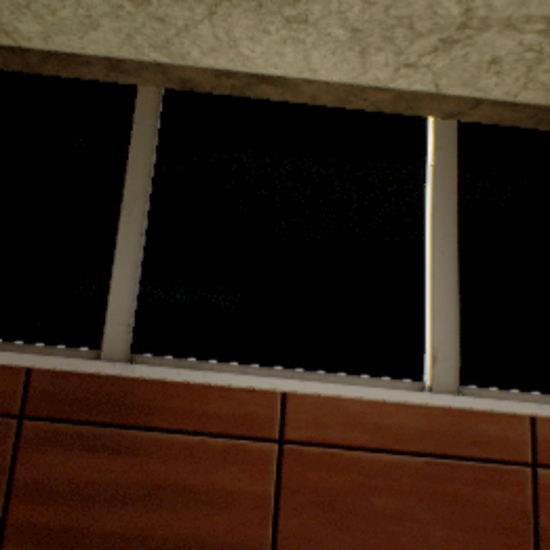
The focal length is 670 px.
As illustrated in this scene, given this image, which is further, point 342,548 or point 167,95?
point 167,95

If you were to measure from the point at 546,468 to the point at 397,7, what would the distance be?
1851mm

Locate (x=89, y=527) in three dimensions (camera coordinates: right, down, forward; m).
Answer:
(-0.69, 0.93, 2.49)

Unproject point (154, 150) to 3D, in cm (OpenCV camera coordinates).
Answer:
(-55, -56, 298)

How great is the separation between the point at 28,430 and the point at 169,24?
1623mm

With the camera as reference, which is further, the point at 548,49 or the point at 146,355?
the point at 146,355

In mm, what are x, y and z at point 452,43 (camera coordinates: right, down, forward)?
(636, -851, 2482)

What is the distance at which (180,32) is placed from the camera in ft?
8.18

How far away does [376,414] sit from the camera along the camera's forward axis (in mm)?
2727

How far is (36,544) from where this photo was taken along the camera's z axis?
2.45 metres

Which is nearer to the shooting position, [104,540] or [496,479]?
[104,540]

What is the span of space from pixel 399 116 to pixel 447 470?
1.60 m

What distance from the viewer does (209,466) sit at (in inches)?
102

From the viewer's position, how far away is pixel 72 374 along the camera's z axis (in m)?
2.60

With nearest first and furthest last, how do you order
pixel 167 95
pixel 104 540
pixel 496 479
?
pixel 104 540
pixel 496 479
pixel 167 95

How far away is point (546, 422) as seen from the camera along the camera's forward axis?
2813 millimetres

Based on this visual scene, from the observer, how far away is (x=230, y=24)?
243cm

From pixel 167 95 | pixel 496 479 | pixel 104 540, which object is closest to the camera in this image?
pixel 104 540

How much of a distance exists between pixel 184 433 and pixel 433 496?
987 millimetres

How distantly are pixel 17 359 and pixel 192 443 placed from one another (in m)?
0.74

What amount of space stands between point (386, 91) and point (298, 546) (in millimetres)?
1846

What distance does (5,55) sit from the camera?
2718 millimetres

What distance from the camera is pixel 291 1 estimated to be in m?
2.28
